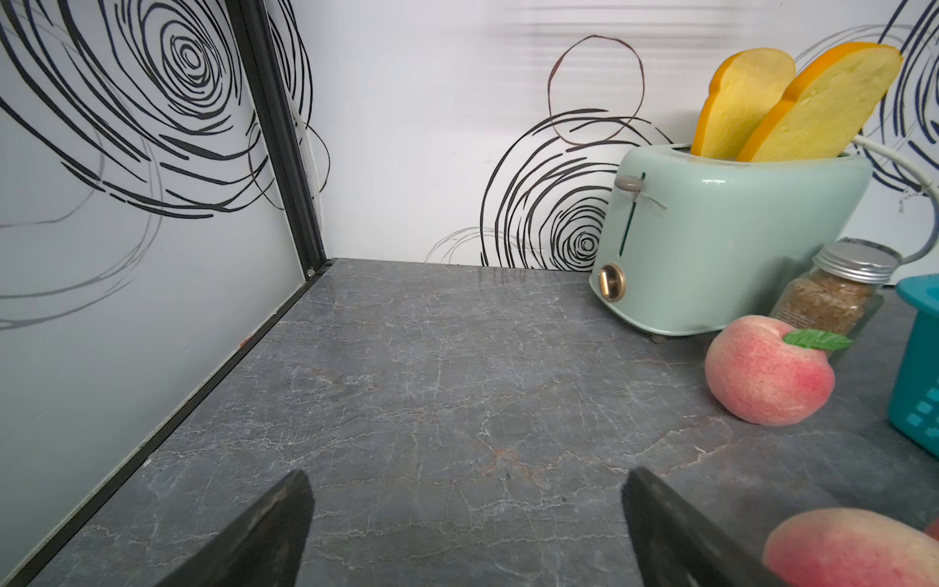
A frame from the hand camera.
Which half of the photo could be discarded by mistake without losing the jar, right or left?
left
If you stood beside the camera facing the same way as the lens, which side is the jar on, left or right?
right
